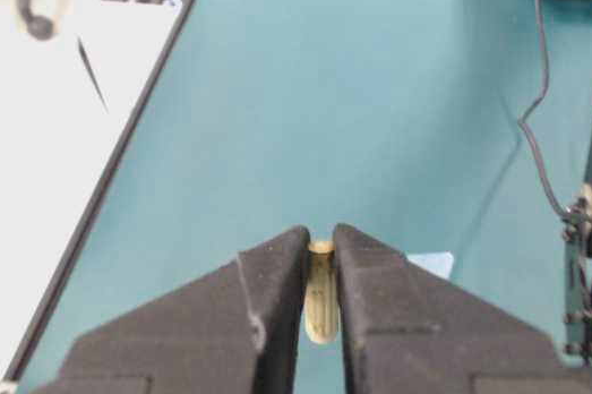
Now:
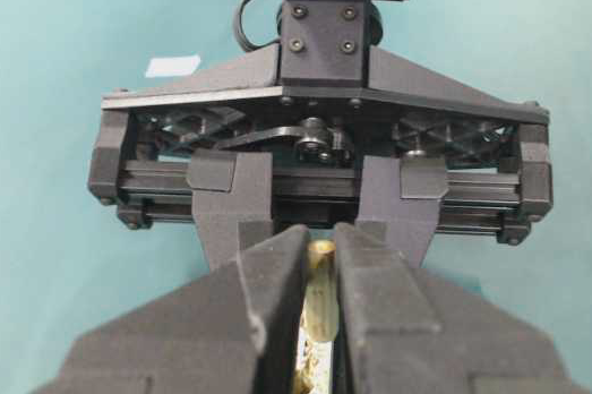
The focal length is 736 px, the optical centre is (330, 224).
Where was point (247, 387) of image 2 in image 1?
on the gripper
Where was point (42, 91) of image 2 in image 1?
hidden
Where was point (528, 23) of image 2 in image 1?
out of view
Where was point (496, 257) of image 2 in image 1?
out of view
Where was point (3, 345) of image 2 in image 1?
out of view
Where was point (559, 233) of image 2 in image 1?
out of view
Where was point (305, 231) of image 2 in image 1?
on the gripper
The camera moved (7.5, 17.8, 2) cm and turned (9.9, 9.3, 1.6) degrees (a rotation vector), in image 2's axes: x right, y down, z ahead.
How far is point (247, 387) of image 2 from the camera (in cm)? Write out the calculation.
Match in image 1: it moves with the camera, so can't triangulate
Estimated depth ≈ 8.2 cm
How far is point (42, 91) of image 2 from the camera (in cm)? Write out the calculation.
Match in image 1: hidden, so can't triangulate
Estimated depth ≈ 38.3 cm
